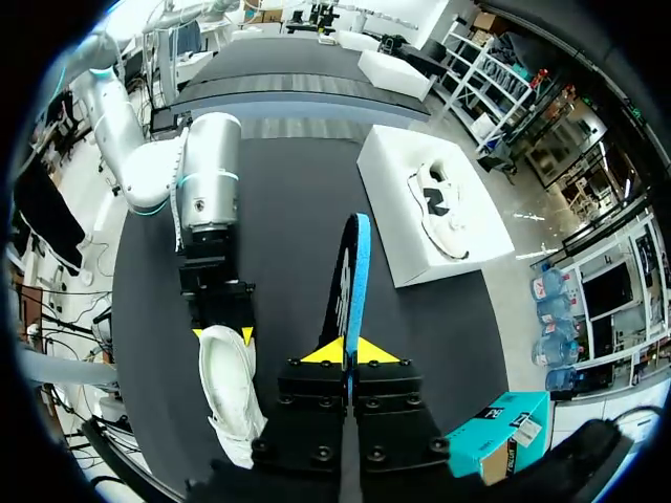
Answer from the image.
is point (218, 104) more distant from the lens than point (238, 299)
Format: JSON Answer: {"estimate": true}
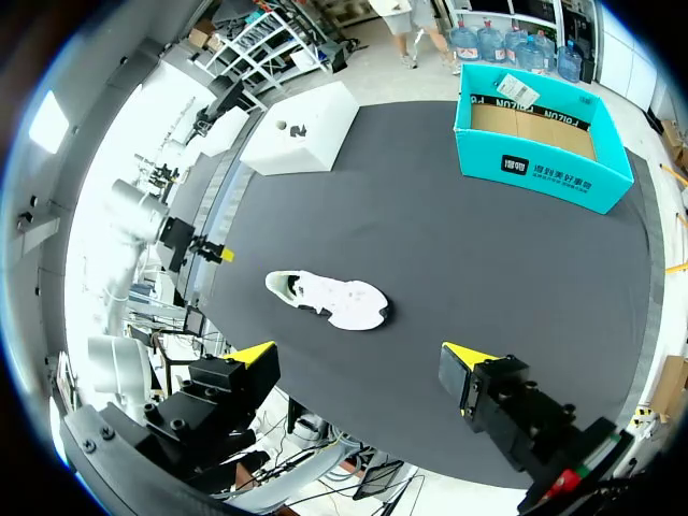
is point (172, 274) more distant from the lens than point (425, 75)
Format: JSON Answer: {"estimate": false}
